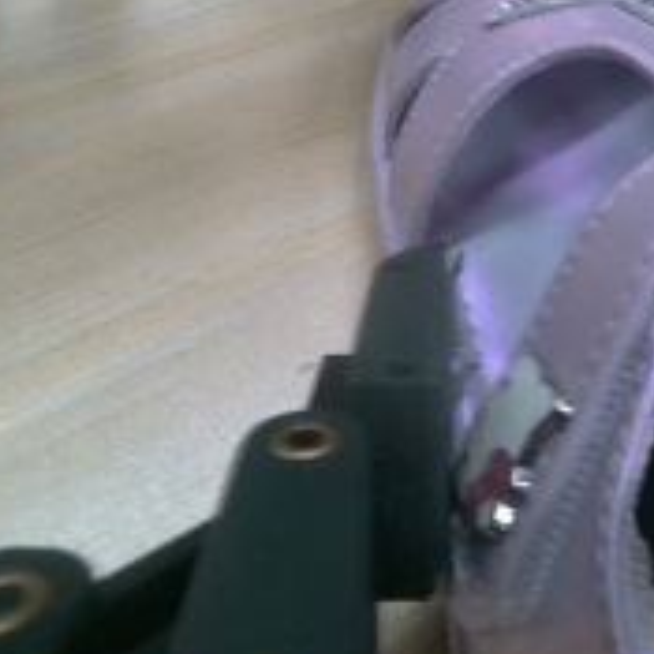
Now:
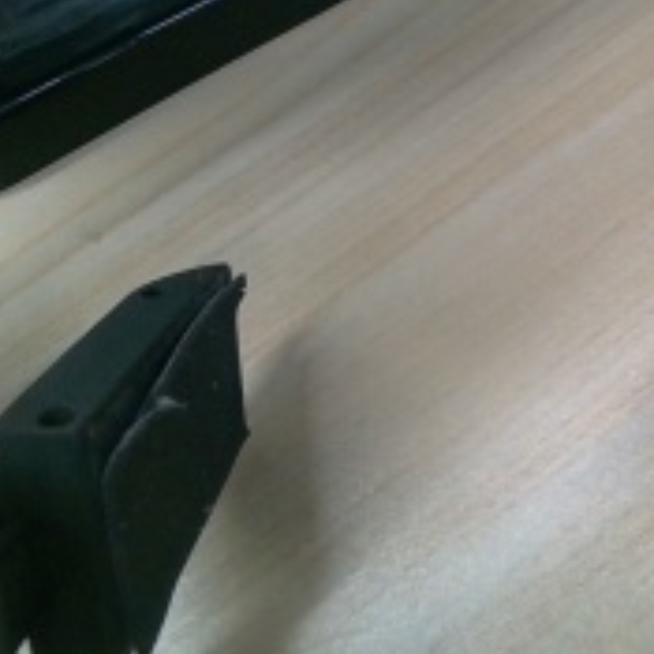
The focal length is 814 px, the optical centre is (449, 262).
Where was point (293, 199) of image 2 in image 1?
out of view
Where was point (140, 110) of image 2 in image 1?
out of view
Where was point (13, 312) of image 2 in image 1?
out of view
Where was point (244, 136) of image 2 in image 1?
out of view
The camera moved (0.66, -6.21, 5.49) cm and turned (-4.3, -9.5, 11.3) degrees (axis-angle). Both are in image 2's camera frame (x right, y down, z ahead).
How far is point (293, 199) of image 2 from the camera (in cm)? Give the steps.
In image 1: out of view, so can't triangulate
Depth ≈ 12.2 cm
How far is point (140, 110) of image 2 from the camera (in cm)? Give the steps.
In image 1: out of view, so can't triangulate
Depth ≈ 13.0 cm
